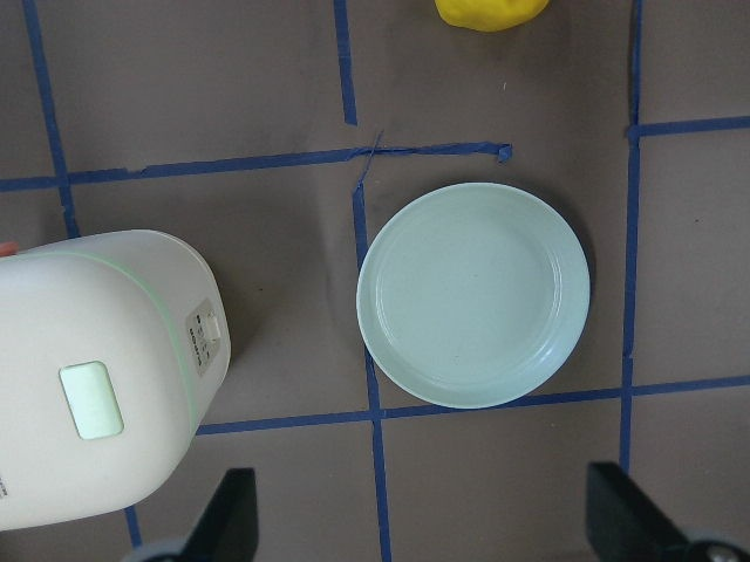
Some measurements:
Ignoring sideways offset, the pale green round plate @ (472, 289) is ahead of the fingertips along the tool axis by 32.1cm.
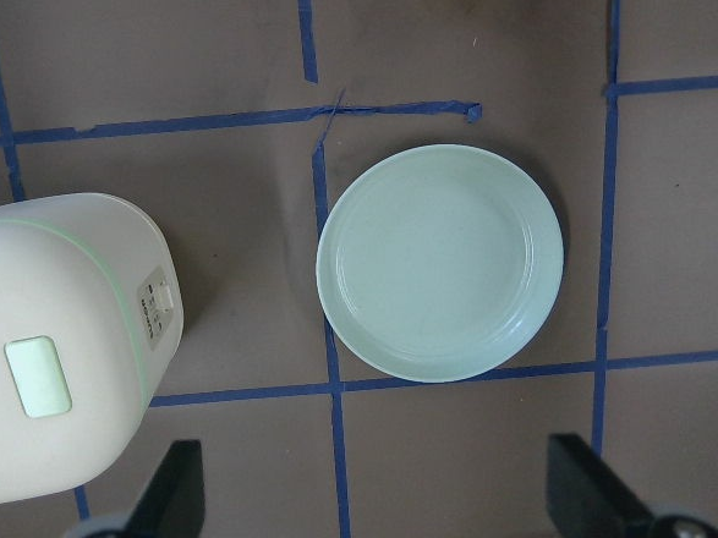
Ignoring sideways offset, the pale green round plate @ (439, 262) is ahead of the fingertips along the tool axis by 31.6cm.
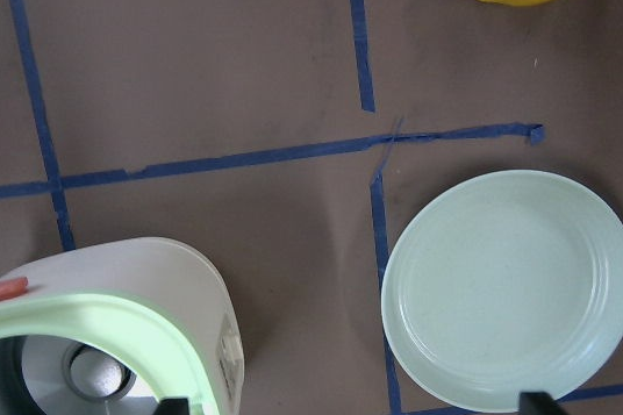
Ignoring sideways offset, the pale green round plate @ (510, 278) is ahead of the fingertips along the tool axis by 27.0cm.
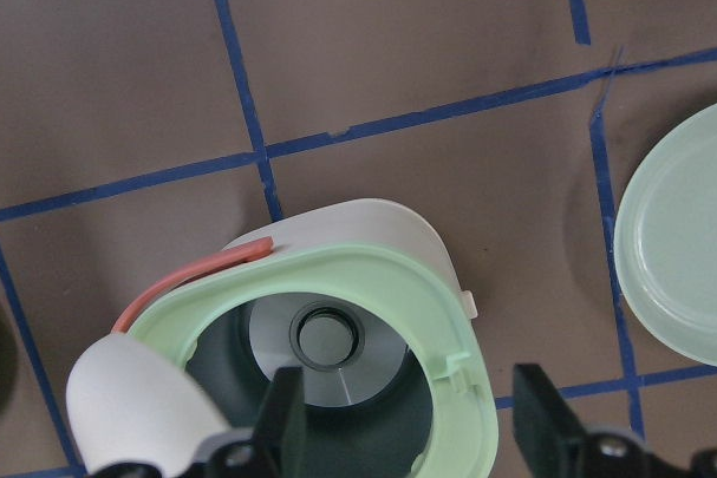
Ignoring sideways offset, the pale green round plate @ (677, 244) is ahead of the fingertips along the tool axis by 23.3cm.
